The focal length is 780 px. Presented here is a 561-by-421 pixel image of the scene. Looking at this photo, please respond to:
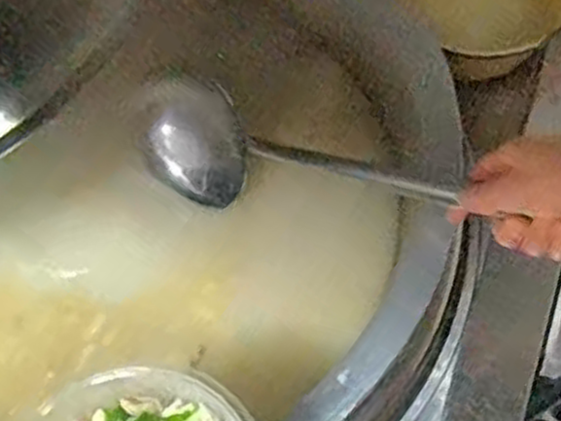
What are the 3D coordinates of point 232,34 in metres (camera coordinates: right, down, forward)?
(-0.042, -0.163, 0.738)

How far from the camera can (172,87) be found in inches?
29.91

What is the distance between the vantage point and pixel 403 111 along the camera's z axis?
65.8 centimetres

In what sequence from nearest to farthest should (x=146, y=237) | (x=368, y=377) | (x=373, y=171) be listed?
1. (x=368, y=377)
2. (x=373, y=171)
3. (x=146, y=237)

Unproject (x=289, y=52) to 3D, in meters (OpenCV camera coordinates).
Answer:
(0.009, -0.144, 0.718)

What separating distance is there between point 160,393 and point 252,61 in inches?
13.60

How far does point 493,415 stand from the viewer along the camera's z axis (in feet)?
2.080

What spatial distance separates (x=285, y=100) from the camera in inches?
28.45

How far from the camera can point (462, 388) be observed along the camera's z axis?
2.099ft

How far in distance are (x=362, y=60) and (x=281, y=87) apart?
3.26 inches

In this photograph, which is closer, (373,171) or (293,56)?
(373,171)

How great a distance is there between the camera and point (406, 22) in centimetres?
66.9

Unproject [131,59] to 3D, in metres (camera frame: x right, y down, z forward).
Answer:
(-0.137, -0.141, 0.760)

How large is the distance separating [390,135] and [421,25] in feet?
0.329

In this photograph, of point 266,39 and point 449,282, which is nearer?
point 449,282

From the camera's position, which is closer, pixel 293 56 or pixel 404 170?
pixel 404 170

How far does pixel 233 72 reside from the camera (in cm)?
74.2

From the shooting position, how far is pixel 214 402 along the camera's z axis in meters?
0.490

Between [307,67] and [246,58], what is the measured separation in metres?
0.062

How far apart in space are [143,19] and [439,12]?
0.954 feet

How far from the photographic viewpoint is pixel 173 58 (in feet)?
2.472

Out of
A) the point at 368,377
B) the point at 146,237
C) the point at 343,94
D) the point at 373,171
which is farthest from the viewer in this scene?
the point at 146,237

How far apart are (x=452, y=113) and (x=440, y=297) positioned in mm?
157
